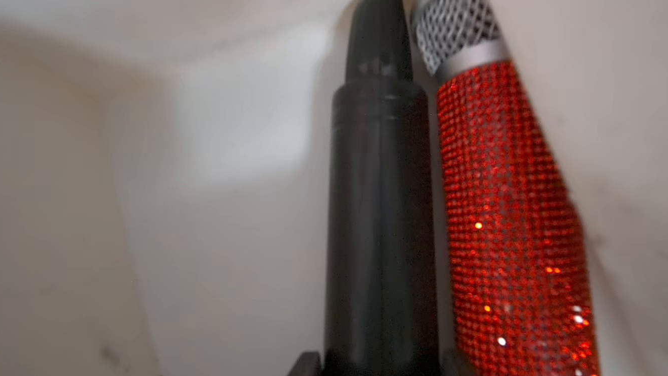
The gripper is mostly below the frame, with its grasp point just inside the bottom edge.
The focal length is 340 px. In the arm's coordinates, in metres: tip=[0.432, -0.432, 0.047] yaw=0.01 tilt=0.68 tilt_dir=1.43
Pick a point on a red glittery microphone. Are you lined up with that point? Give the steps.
Red glittery microphone: pixel (512, 220)
Where the gripper would land if lowered straight down: (378, 369)
Error right in the picture ≈ 0.033 m
Error up in the picture ≈ 0.038 m
Picture right, in the arm's axes = (cos(yaw), sin(yaw)) = (cos(0.01), sin(0.01)) = (1.000, 0.010)
Picture up, in the arm's axes = (-sin(yaw), cos(yaw)) = (-0.010, 1.000)
Move = error right * picture right + error up * picture up = 0.033 * (1.000, 0.010) + 0.038 * (-0.010, 1.000) = (0.033, 0.038) m
Goal = tip + move = (0.432, -0.432) + (0.033, 0.038) = (0.465, -0.394) m
Distance to move = sqrt(0.033^2 + 0.038^2) = 0.050 m
Lined up (within 0.02 m)? 0.050 >= 0.02, so no
